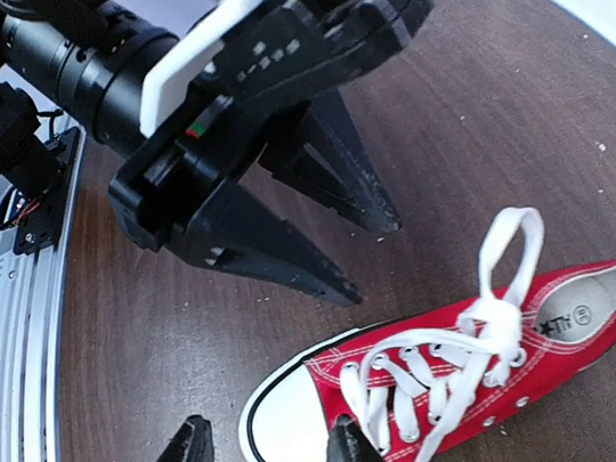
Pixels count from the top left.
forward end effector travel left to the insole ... 84mm
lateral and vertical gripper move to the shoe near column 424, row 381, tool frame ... 77mm to the right, 50mm down
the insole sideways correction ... 197mm to the right
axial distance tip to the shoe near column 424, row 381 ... 60mm
